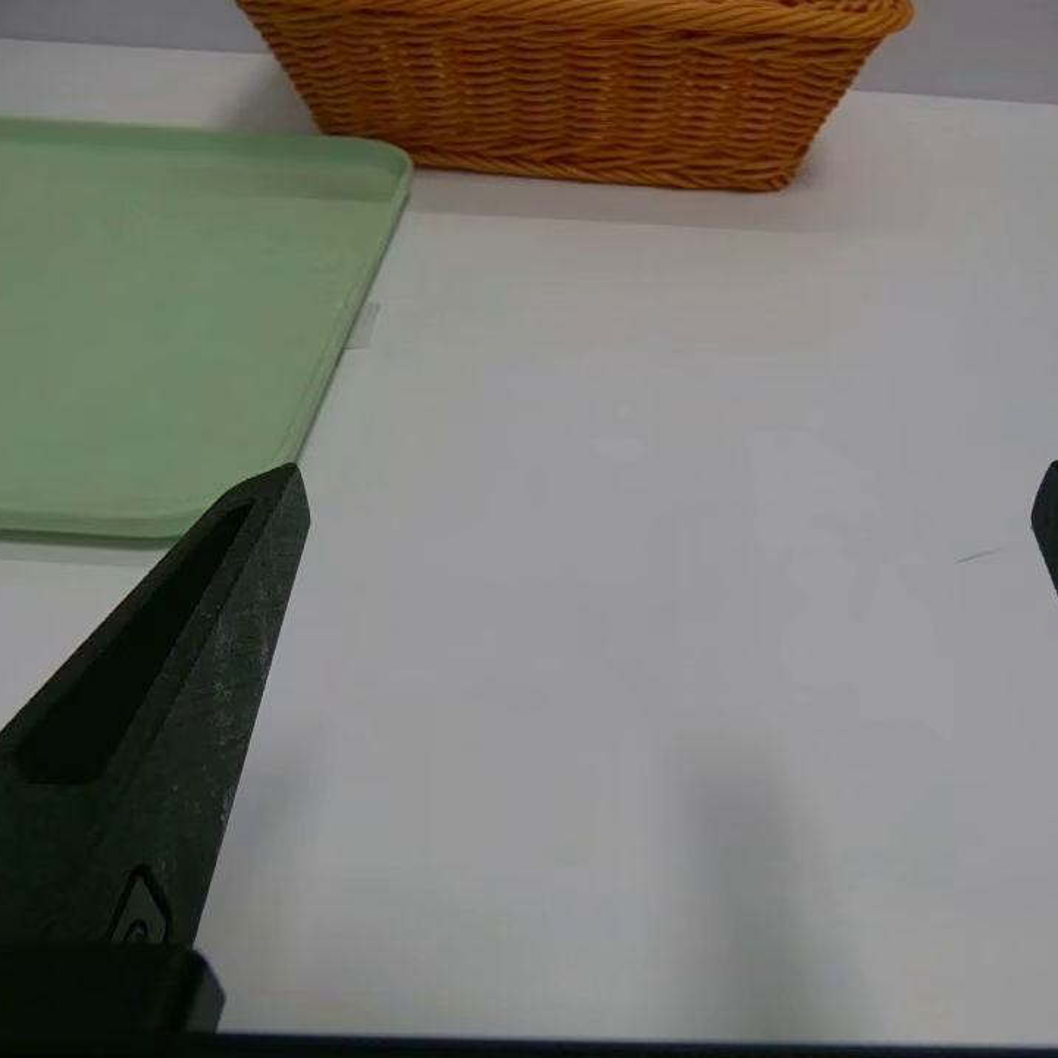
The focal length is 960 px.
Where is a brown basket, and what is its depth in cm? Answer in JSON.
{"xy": [672, 93], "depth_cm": 40.3}
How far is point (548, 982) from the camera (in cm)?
17.9
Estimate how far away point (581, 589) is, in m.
0.25
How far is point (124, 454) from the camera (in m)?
0.28
